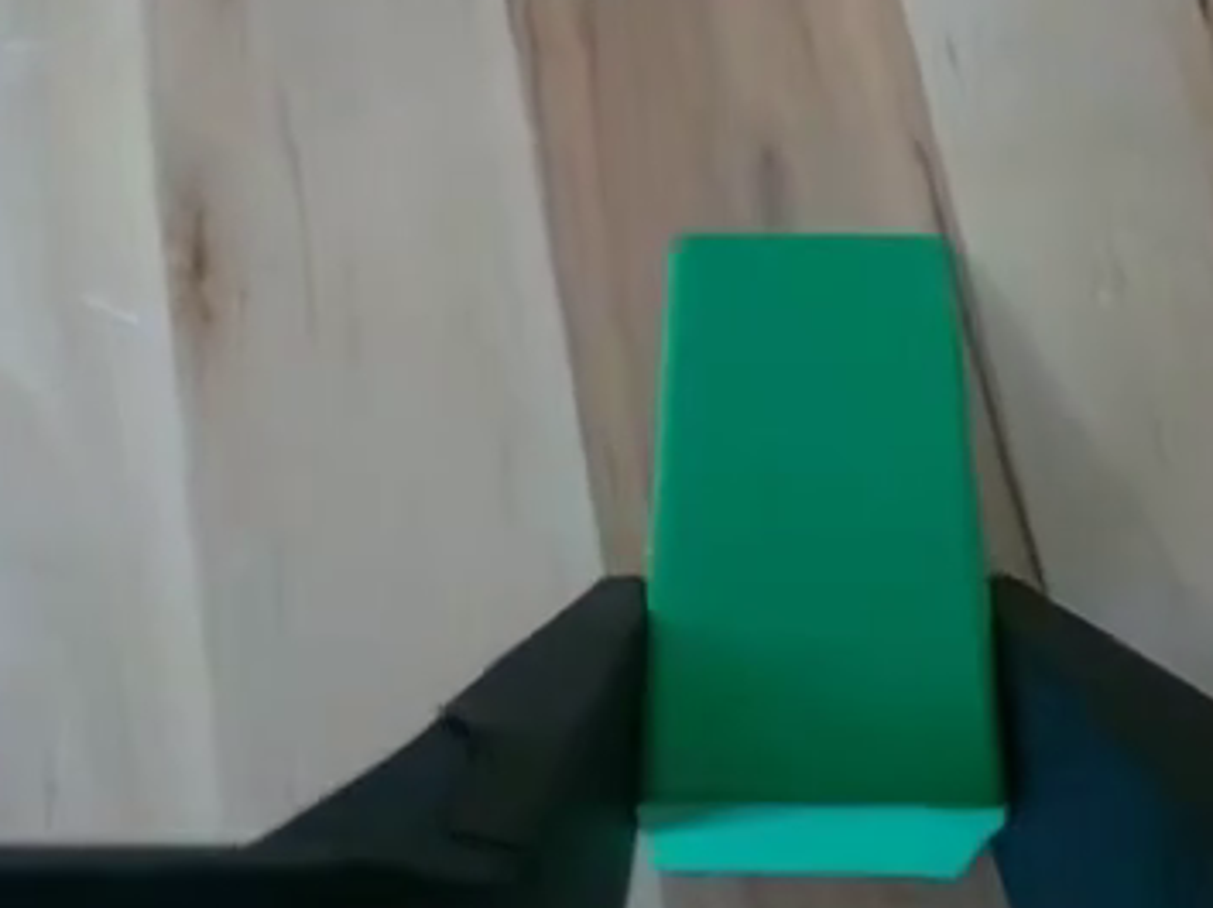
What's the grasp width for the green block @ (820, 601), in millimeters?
~29 mm

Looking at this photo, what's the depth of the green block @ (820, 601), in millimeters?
~96 mm

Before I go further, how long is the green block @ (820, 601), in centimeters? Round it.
~6 cm

